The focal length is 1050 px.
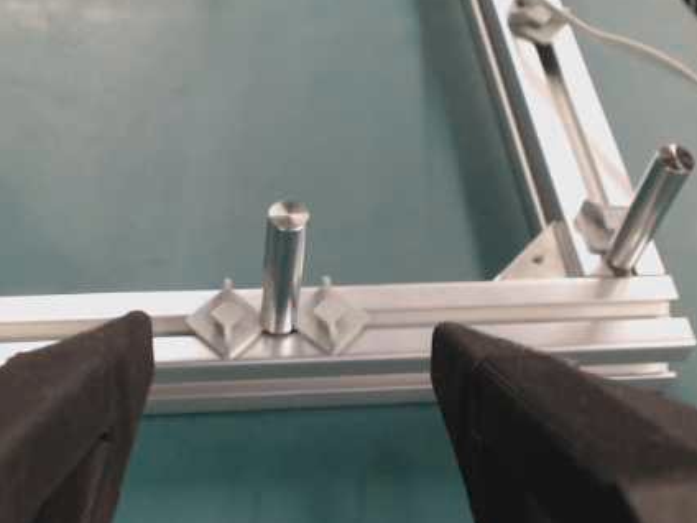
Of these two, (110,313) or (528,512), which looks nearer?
(528,512)

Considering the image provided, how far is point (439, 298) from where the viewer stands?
359mm

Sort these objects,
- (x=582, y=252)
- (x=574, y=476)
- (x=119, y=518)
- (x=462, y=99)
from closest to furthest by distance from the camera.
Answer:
(x=574, y=476) → (x=119, y=518) → (x=582, y=252) → (x=462, y=99)

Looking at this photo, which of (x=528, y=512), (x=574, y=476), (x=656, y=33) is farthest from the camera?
(x=656, y=33)

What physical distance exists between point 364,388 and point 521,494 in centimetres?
22.1

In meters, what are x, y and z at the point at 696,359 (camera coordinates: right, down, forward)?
(0.128, 0.036, 0.396)

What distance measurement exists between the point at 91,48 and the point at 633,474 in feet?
1.340

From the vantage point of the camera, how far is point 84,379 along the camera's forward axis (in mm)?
120

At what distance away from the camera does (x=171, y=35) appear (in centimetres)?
47.6

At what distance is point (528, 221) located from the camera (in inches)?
16.71

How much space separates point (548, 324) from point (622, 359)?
0.028m

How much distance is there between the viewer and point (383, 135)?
45.1 centimetres

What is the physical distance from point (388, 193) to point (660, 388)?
0.129m

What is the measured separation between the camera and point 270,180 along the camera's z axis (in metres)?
0.428

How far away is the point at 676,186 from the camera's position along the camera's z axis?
0.347 meters

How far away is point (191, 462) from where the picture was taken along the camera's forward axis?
1.123ft

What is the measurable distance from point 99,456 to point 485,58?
1.211ft

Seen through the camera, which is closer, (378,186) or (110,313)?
(110,313)

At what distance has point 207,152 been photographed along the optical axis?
0.433 metres

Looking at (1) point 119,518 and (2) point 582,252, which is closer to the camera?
(1) point 119,518

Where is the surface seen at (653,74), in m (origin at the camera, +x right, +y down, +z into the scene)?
(0.140, -0.086, 0.496)

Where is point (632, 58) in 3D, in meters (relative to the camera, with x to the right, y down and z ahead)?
(0.132, -0.094, 0.501)

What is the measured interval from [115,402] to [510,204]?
1.036 feet
